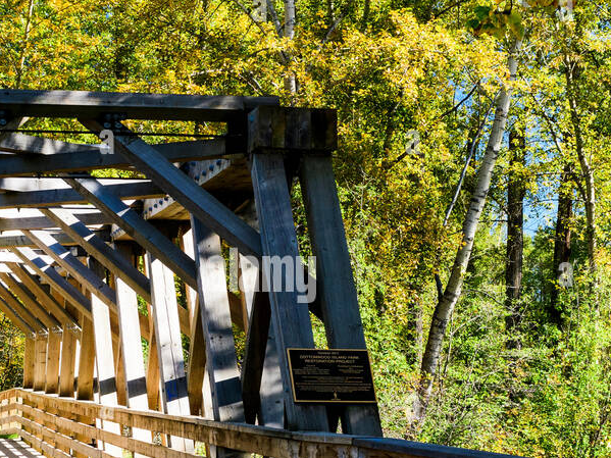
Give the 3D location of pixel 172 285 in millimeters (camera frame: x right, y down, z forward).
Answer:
(-1408, 595, 11891)

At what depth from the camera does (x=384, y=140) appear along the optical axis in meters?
18.3

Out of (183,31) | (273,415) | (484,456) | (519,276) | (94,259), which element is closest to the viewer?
(484,456)

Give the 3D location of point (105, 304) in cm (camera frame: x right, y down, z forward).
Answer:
(-261, 98, 1456)

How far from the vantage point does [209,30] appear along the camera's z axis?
17.6 meters

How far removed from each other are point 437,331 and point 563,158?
11.3 m

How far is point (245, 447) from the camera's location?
7.54 m

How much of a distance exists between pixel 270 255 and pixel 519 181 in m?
20.4

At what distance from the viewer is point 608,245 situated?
31456mm

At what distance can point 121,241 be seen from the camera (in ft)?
41.3

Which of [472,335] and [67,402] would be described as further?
[472,335]

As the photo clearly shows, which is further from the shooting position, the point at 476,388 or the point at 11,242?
the point at 476,388

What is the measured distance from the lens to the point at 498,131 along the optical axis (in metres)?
17.0

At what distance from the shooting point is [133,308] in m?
13.0

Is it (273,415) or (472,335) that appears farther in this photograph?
(472,335)

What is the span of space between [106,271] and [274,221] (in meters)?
7.07

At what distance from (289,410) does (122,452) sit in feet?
21.6

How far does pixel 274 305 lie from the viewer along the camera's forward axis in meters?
7.28

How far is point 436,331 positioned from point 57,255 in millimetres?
6124

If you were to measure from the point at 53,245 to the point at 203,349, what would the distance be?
4858 mm

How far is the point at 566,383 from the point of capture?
14.3 meters

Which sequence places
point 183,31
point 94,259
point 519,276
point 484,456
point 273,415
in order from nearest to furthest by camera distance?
point 484,456 → point 273,415 → point 94,259 → point 183,31 → point 519,276

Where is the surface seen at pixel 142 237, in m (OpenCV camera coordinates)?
(-1.44, 0.07, 9.87)
